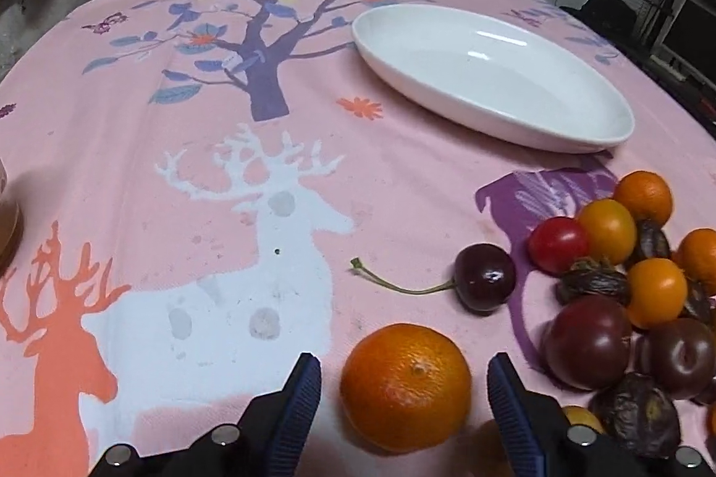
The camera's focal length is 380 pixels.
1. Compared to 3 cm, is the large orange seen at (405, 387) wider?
yep
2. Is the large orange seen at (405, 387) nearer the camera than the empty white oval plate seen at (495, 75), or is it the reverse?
the large orange
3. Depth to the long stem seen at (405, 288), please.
approx. 16.7 cm
